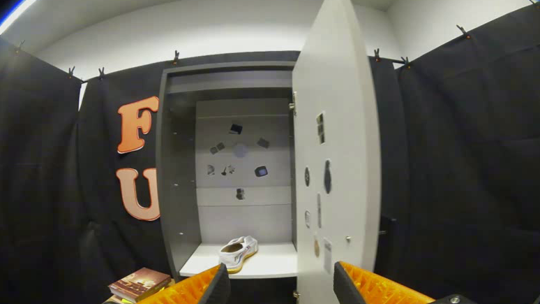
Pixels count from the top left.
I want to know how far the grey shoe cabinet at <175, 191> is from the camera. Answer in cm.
59.7 cm.

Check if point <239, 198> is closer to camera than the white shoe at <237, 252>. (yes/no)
No.

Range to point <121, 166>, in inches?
40.1 in.

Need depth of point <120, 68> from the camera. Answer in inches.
49.1 in.

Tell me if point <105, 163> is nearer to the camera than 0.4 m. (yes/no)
No.

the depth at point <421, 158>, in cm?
101.4 cm.

